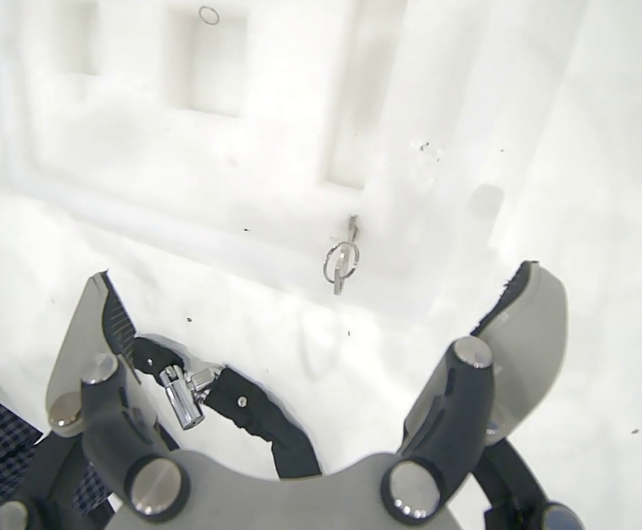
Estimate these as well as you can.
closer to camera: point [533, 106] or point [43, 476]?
Point [43, 476]
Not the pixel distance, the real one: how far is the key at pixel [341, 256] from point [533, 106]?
12.1 cm
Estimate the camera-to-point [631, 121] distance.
15.3 cm
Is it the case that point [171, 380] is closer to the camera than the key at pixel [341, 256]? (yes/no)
No
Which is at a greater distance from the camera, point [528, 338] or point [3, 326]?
Point [3, 326]
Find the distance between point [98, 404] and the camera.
7.2 cm
